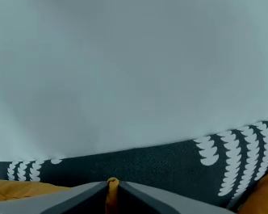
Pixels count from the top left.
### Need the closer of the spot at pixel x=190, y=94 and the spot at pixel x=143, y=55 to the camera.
the spot at pixel x=143, y=55

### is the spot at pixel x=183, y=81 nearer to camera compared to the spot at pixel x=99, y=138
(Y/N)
Y

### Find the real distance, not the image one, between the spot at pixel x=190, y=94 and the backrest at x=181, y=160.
14.1 centimetres

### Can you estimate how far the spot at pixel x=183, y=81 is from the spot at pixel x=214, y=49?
8.7 centimetres

